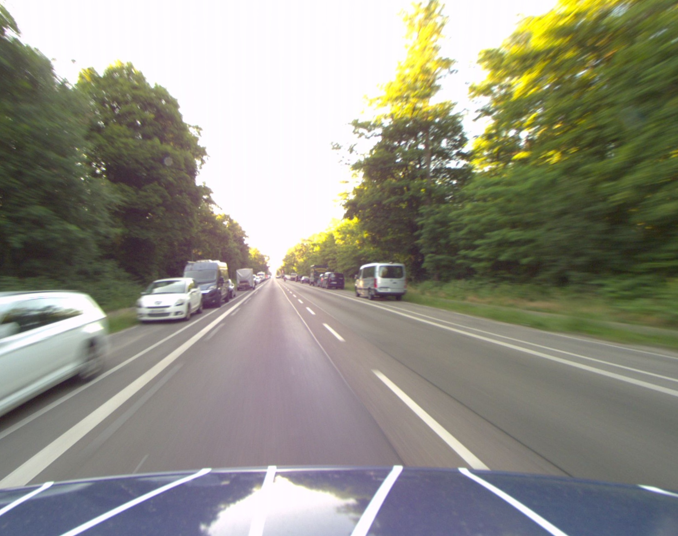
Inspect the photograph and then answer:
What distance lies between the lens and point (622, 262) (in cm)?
1644

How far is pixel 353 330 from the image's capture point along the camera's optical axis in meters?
11.4

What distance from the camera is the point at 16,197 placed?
53.3 ft

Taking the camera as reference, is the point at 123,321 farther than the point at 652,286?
No

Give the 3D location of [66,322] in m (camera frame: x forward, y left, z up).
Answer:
(4.75, 3.96, -0.78)

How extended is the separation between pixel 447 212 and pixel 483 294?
8.12 meters

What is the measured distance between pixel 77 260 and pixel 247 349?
17.2m

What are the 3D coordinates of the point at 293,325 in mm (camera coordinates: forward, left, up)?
(12058, 1576, -1893)

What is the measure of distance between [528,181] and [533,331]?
9.10 metres

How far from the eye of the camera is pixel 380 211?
34030 millimetres

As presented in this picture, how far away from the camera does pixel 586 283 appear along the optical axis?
1767 cm

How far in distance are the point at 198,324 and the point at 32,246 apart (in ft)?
32.0

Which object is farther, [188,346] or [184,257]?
[184,257]

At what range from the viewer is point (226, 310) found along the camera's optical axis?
17827 mm

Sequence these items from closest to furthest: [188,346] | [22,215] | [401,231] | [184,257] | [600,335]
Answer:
[188,346], [600,335], [22,215], [401,231], [184,257]

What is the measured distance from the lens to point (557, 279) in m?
20.8

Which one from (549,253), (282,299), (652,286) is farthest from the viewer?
(282,299)

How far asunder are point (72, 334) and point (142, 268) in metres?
27.1

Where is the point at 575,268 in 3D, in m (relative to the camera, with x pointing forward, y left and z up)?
(17.87, -9.66, -0.04)

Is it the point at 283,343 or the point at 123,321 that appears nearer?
the point at 283,343

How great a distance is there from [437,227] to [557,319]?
14363 millimetres

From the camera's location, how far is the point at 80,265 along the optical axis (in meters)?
19.6

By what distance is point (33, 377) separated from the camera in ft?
12.2
